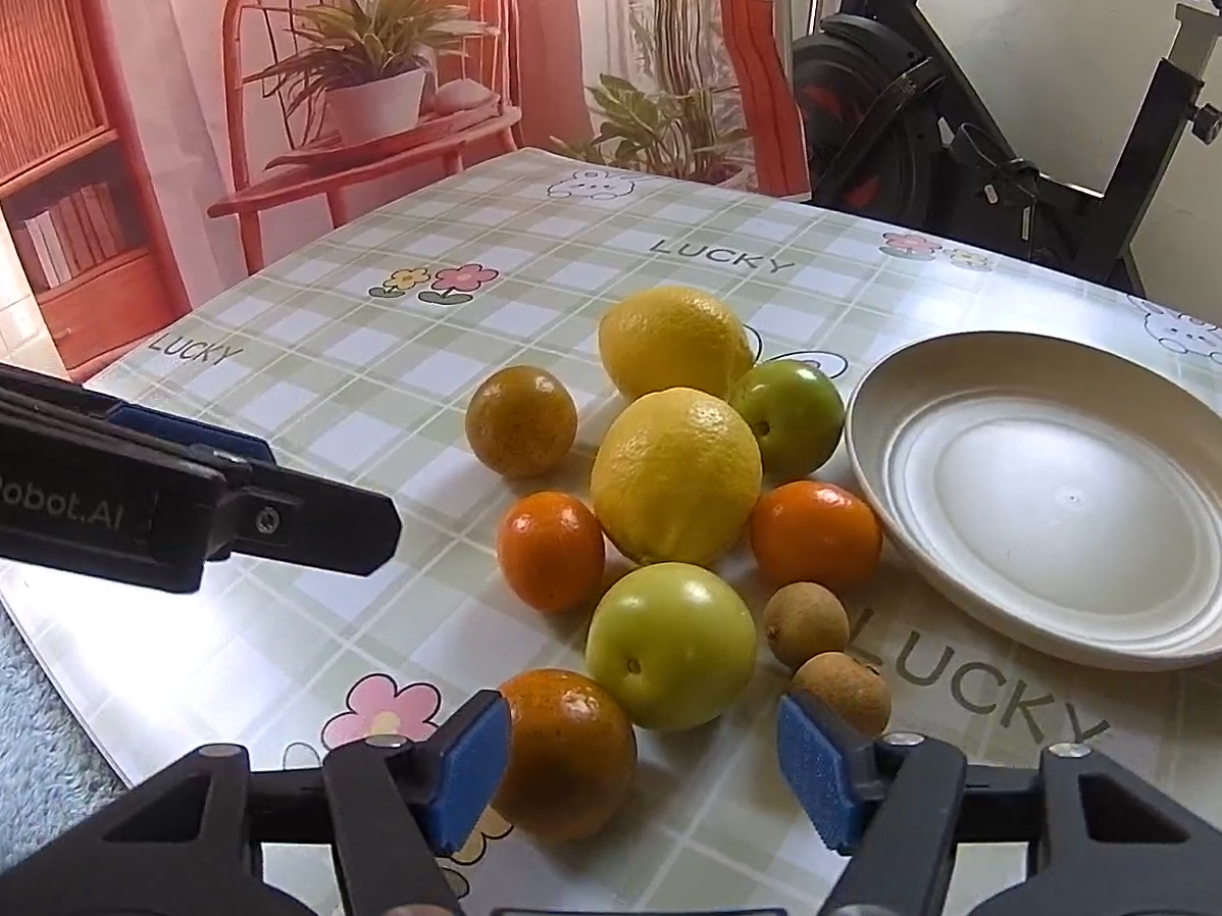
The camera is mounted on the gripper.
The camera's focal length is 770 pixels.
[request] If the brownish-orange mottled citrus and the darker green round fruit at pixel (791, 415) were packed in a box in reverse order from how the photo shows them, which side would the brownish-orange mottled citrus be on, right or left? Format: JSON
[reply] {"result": "right"}
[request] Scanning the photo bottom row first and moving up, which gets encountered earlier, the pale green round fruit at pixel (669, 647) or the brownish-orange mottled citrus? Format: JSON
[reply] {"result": "the pale green round fruit"}
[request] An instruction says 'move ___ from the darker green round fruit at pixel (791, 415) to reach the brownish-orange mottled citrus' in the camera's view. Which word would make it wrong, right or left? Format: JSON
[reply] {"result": "right"}
